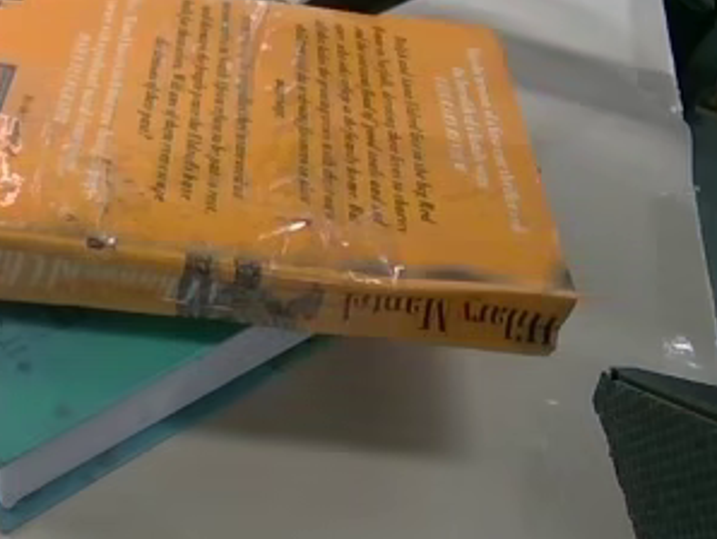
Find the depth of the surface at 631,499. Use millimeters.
approximately 104 millimeters
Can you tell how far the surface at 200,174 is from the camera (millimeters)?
approximately 266 millimeters
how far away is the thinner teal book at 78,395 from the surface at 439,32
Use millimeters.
approximately 188 millimeters
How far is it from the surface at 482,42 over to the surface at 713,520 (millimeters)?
approximately 283 millimeters
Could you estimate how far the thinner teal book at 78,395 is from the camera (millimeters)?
approximately 241 millimeters
